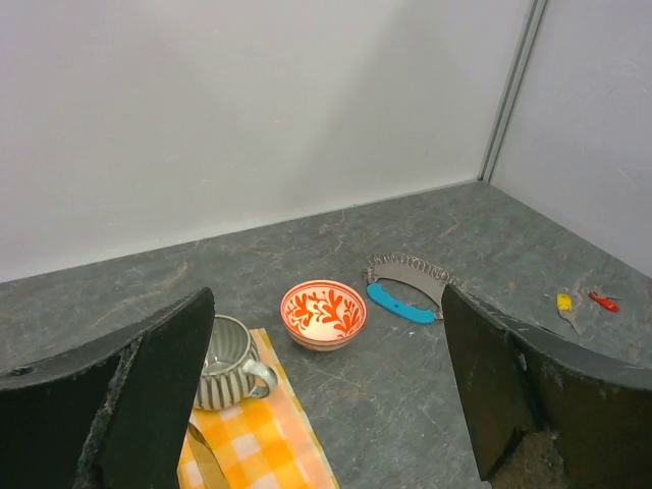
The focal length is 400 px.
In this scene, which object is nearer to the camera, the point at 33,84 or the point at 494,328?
the point at 494,328

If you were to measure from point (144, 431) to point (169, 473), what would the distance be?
0.025 m

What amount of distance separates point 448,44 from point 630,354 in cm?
63.8

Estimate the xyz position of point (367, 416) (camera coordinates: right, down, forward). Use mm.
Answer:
(42, 201, 471)

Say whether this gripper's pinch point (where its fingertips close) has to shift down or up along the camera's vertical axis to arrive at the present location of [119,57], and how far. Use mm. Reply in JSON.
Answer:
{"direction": "up", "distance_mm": 282}

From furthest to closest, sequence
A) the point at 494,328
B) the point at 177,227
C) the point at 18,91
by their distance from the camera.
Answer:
the point at 177,227 → the point at 18,91 → the point at 494,328

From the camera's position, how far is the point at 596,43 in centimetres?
76.8

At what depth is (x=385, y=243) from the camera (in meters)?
0.763

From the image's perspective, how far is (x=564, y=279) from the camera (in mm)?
710

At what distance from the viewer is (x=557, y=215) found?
3.010 feet

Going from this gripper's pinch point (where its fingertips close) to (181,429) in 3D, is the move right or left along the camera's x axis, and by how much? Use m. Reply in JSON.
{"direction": "left", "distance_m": 0.043}

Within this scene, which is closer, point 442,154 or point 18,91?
point 18,91

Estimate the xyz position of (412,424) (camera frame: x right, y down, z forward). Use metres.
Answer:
(0.094, 0.209, 0.466)

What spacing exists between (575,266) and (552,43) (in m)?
0.478

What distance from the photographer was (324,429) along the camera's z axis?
17.89 inches

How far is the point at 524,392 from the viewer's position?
8.8 centimetres

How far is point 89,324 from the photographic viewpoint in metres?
0.555

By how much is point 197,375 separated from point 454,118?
2.998ft

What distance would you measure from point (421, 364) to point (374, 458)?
0.488 ft

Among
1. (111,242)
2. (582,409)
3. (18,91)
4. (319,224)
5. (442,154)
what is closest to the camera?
(582,409)

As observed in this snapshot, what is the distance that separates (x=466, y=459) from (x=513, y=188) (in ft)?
2.470

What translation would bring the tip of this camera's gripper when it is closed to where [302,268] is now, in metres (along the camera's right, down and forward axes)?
(-0.049, 0.020, 0.538)

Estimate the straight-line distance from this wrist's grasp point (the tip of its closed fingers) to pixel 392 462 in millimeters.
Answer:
359

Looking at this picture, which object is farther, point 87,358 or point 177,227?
point 177,227

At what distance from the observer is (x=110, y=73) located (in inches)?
21.93

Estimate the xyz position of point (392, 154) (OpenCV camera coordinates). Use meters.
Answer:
(0.134, -0.202, 0.883)

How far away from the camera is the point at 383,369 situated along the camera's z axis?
20.74 inches
